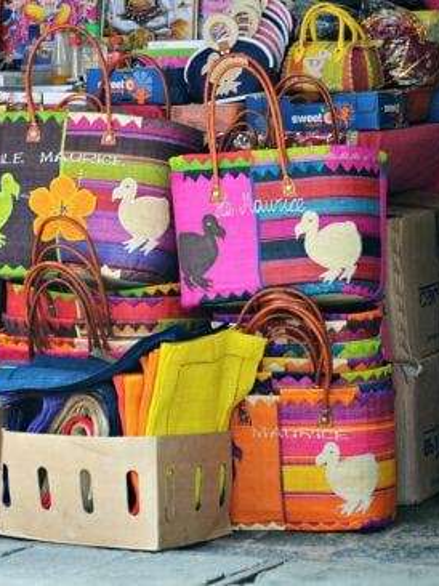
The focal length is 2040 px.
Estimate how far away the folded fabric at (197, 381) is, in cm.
544.1
